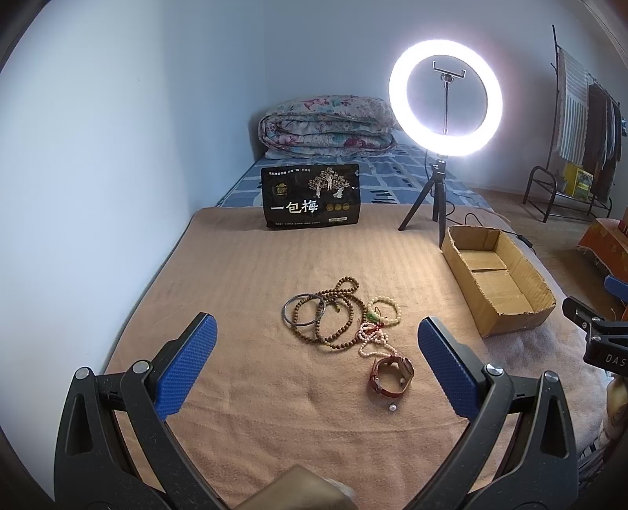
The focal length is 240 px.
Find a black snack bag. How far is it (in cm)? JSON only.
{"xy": [304, 195], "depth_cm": 56.6}
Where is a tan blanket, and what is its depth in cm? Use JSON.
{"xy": [271, 402], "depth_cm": 26.2}
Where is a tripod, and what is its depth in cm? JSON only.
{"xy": [437, 181], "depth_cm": 49.2}
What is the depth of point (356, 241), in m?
0.547
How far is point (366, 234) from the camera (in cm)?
57.0
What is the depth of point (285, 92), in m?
1.376
